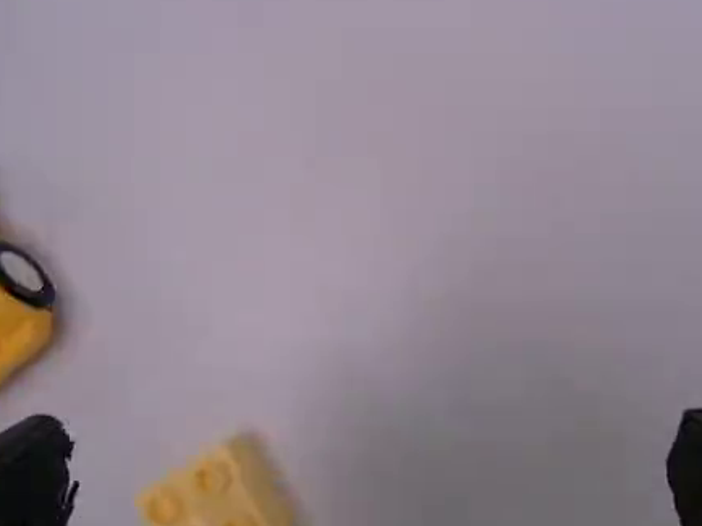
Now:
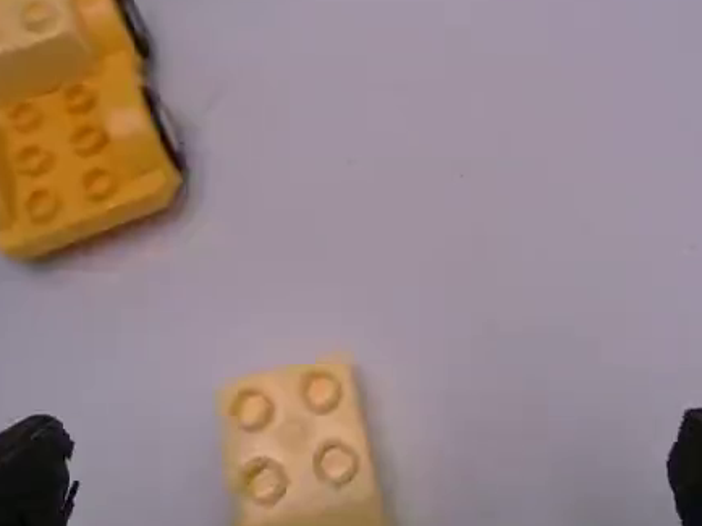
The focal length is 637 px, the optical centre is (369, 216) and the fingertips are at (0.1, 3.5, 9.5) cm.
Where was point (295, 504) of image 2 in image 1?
out of view
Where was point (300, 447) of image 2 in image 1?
out of view
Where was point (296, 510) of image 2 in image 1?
out of view
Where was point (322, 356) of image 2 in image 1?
[210, 447]
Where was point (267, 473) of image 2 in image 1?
out of view
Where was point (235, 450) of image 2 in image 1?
out of view
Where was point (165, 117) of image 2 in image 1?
[16, 261]
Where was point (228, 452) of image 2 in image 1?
out of view
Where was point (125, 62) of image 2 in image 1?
out of view
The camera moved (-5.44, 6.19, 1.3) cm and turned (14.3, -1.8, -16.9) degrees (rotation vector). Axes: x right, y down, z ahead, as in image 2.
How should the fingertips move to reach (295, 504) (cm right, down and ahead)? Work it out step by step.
Same point in image 1: out of view, so can't triangulate
Depth ≈ 13.7 cm
Right of the camera = (x − centre x) × depth / focal length = (295 − 369) × 13.7 / 637 = -1.6 cm
Down from the camera = (y − centre y) × depth / focal length = (504 − 216) × 13.7 / 637 = 6.2 cm
From the fingertips = (right, down, depth) − fingertips = (-1.6, 6.2, 13.7) − (0.1, 3.5, 9.5) = (-1.7, 2.7, 4.2) cm
Would the fingertips close on that exact spot? no
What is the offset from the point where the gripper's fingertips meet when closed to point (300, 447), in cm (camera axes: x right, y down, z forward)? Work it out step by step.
Same point in image 1: out of view, so can't triangulate
Depth ≈ 14.3 cm
Right of the camera = (x − centre x) × depth / focal length = (300 − 369) × 14.3 / 637 = -1.5 cm
Down from the camera = (y − centre y) × depth / focal length = (447 − 216) × 14.3 / 637 = 5.2 cm
From the fingertips = (right, down, depth) − fingertips = (-1.5, 5.2, 14.3) − (0.1, 3.5, 9.5) = (-1.6, 1.7, 4.8) cm
Would the fingertips close on that exact spot? no
